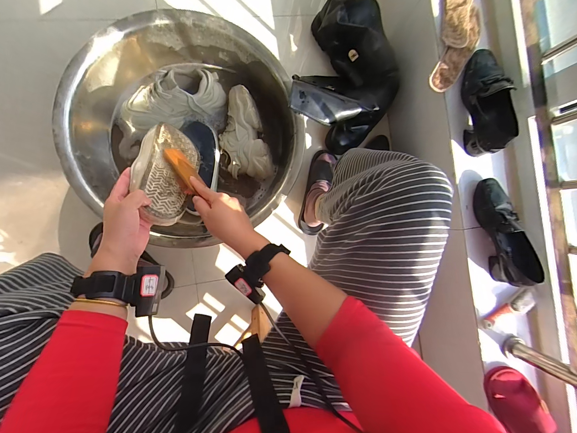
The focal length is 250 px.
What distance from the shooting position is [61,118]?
22.57 inches

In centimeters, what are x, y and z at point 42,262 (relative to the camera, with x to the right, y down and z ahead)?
(-46.3, 8.6, 47.9)

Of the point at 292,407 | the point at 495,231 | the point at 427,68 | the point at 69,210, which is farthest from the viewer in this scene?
the point at 69,210

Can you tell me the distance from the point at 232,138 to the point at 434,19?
0.60 metres

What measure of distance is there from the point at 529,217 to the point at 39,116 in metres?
1.38

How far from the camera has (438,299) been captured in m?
0.71

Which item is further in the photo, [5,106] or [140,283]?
[5,106]

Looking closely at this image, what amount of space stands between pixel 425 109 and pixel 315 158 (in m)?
0.33

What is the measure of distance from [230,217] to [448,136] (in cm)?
59.2

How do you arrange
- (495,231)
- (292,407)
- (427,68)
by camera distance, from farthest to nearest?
(427,68), (495,231), (292,407)

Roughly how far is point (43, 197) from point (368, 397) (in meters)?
0.94

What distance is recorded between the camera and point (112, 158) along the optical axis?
699 millimetres

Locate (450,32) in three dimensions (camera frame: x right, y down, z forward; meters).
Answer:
(0.401, -0.456, 0.628)

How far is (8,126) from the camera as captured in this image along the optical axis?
28.86 inches

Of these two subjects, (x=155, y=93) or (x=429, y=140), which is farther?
(x=429, y=140)

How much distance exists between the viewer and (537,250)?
63.3 cm

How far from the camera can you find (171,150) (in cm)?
48.3

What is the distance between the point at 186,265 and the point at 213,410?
469 mm

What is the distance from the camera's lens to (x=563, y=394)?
612 mm

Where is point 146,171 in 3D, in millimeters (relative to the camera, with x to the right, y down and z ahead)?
(-242, -78, 434)

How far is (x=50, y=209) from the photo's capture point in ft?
2.36

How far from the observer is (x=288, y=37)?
0.84 meters
